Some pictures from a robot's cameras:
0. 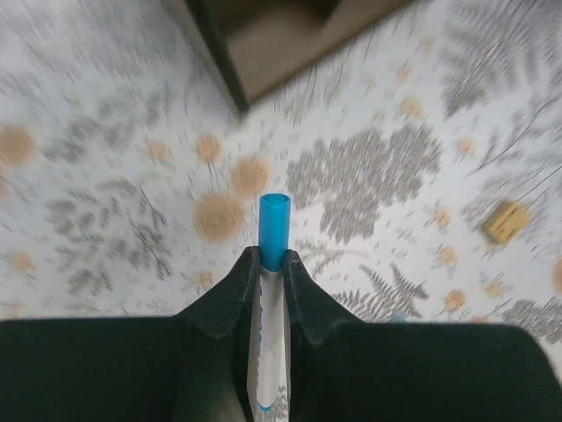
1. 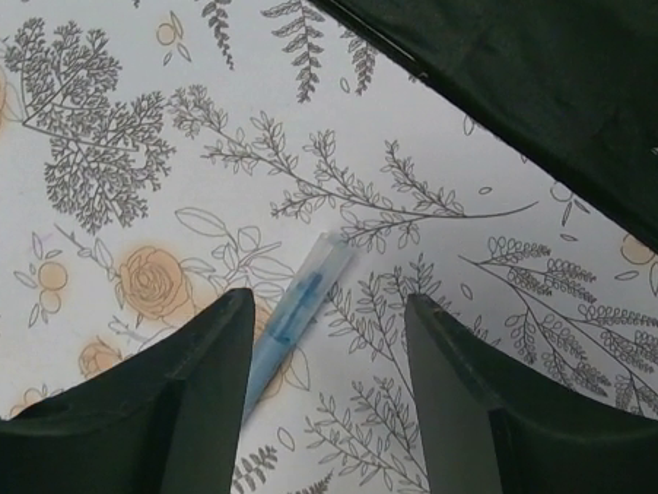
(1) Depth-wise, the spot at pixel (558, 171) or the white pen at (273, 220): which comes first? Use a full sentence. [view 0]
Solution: Weighing the spot at pixel (558, 171) against the white pen at (273, 220) for camera distance, the nearer is the white pen at (273, 220).
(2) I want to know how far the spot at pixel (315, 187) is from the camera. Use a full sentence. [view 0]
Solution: Relative to the camera, the spot at pixel (315, 187) sits at a depth of 28.3 centimetres.
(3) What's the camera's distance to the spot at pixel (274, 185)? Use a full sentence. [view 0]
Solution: Seen from the camera, the spot at pixel (274, 185) lies at a depth of 27.9 centimetres.
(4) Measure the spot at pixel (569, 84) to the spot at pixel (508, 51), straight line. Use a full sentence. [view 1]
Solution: The segment joining the spot at pixel (569, 84) and the spot at pixel (508, 51) has a length of 2.2 centimetres.
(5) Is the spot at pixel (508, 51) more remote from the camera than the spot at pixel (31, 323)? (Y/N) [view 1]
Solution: N
